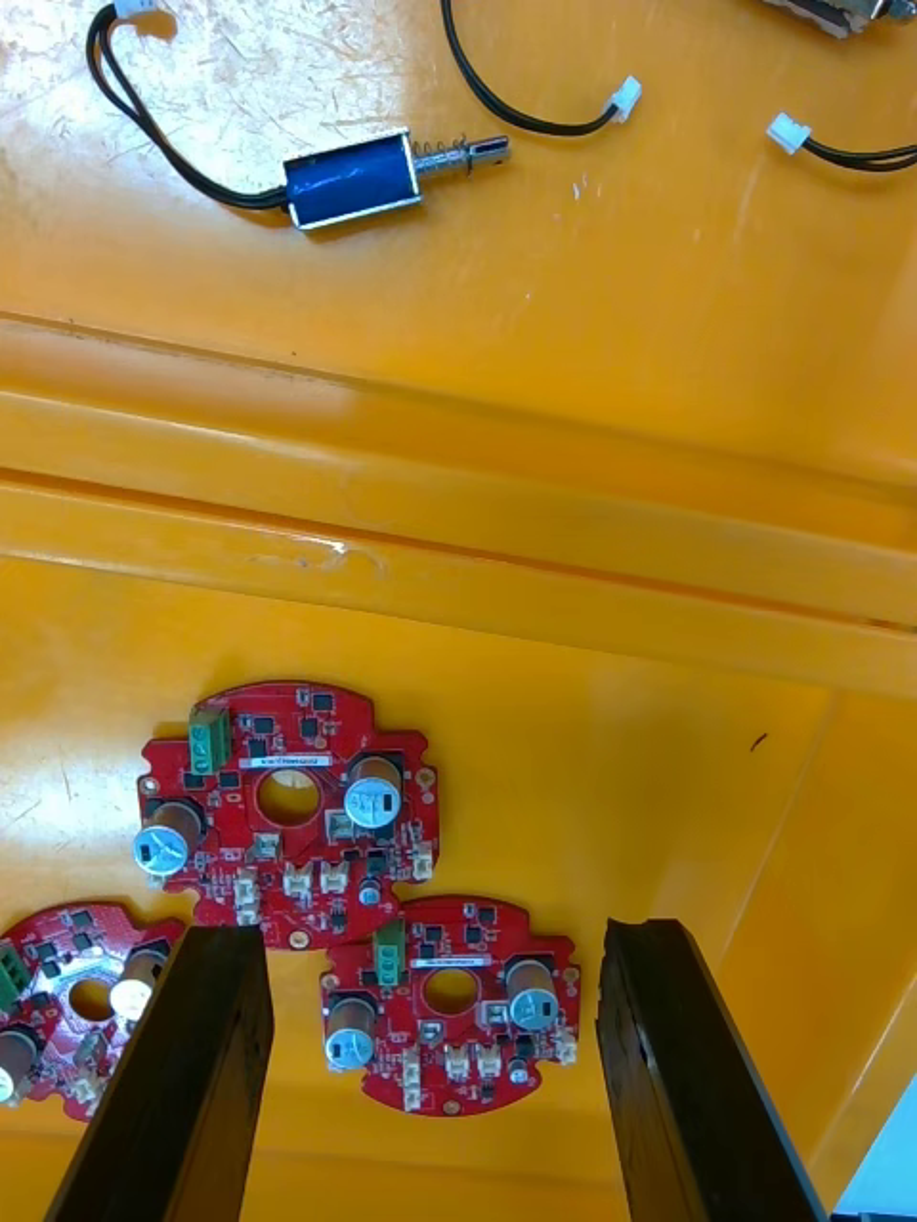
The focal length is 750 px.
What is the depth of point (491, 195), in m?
0.179
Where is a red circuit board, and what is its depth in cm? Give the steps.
Position in the image: (482, 940)
Opposite edges: (323, 1006), (579, 1006)
Size in the image = 579 − 323 = 256 px
Actual size ≈ 9.0 cm
Distance = focal length × actual size / size in the image = 750 × 9.0 / 256 = 26.4 cm
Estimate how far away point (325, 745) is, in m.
0.227
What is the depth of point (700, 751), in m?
0.236
